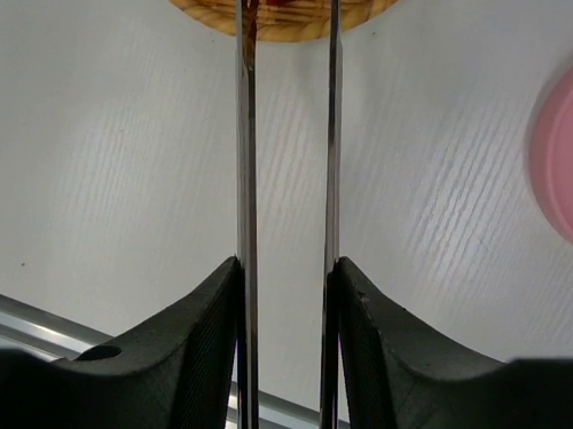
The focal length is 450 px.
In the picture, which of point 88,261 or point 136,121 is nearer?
point 136,121

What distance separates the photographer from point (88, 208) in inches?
11.00

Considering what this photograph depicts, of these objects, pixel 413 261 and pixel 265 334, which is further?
pixel 265 334

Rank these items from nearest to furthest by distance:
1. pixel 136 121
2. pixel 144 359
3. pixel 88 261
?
1. pixel 144 359
2. pixel 136 121
3. pixel 88 261

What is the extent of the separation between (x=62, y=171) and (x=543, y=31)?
279mm

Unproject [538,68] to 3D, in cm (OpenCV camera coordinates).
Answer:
(12.6, -7.4, 21.8)

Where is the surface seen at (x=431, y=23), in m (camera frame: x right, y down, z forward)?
(0.074, -0.097, 0.222)

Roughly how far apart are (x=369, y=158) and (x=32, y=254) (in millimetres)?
223

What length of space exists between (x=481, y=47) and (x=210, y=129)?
0.493ft

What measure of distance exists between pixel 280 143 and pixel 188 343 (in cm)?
18.1

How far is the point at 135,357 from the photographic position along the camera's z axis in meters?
0.07

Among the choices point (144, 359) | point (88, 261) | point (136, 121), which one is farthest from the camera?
point (88, 261)

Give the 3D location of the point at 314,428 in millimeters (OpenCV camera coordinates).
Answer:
(18, 137, 289)

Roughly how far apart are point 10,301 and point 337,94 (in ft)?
0.84

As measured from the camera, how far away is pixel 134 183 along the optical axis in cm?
27.0

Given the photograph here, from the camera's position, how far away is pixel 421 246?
249 mm

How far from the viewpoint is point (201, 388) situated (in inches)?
3.03

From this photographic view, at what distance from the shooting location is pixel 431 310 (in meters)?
0.26

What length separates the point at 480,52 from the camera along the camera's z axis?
22.1cm

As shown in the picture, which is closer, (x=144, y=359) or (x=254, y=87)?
(x=144, y=359)

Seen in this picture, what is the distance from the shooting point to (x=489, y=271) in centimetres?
24.6

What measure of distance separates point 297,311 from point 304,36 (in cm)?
15.6

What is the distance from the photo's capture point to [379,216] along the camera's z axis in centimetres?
25.0
